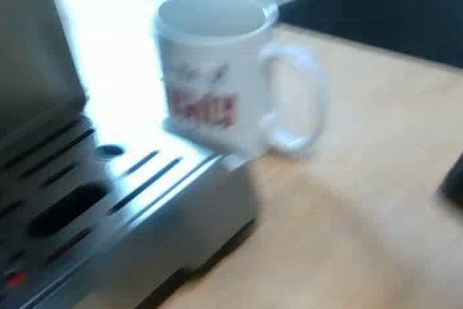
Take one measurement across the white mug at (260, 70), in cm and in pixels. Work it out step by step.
Physical span ~ 10.2 cm
Endpoints: (164, 78), (319, 66)
Span in pixels = sqrt((319 - 164)**2 + (78 - 66)**2) = 155 px
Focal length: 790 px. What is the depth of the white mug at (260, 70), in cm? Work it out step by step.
Distance = focal length * physical span / span in pixels = 790 * 10.2 / 155 = 52.0 cm
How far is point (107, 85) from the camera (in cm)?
63.7
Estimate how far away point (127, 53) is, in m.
0.680
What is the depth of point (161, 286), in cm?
45.3
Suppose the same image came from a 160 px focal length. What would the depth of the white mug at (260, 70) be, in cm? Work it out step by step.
Distance = focal length * physical span / span in pixels = 160 * 10.2 / 155 = 10.5 cm
